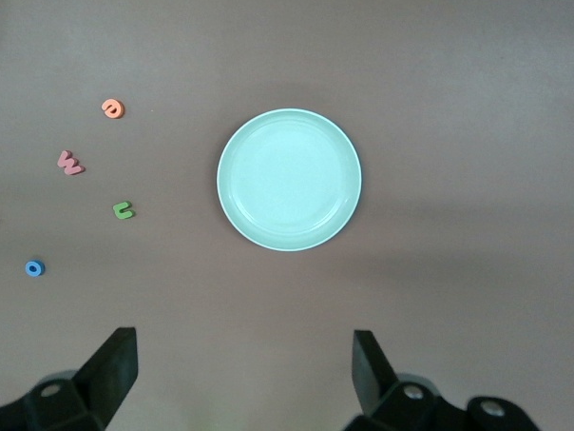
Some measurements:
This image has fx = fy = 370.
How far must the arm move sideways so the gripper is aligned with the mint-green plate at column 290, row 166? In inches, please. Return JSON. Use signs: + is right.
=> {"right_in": 1.6}
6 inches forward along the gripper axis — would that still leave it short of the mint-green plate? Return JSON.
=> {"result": true}
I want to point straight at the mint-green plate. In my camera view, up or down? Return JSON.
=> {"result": "up"}
